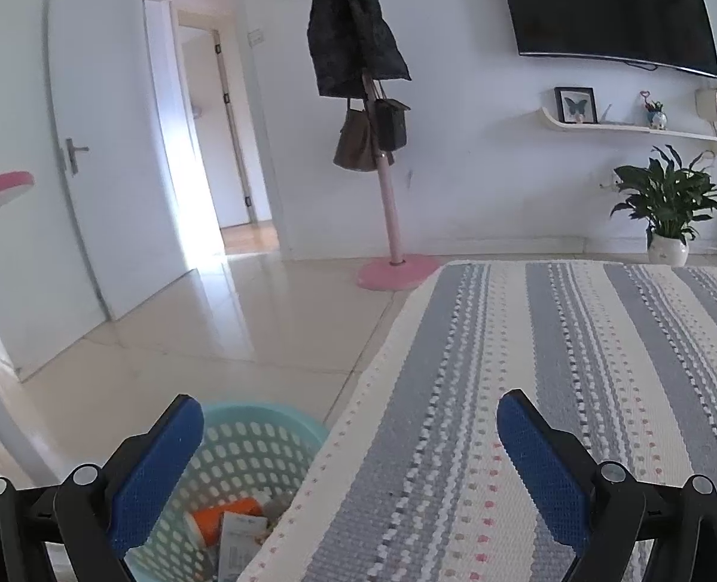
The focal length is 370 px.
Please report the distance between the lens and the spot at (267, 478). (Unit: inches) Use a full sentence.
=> From the lens, the spot at (267, 478) is about 17.7 inches away.
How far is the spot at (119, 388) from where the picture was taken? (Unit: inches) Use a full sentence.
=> The distance between the lens and the spot at (119, 388) is 42.2 inches.
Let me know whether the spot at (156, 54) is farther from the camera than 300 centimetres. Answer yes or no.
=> No.
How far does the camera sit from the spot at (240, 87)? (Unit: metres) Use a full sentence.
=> Relative to the camera, the spot at (240, 87) sits at a depth of 2.936 metres.
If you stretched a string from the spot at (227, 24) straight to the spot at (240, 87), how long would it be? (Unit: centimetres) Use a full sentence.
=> A straight line from the spot at (227, 24) to the spot at (240, 87) would be 69.8 centimetres long.
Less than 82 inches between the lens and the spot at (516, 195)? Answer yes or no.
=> Yes.
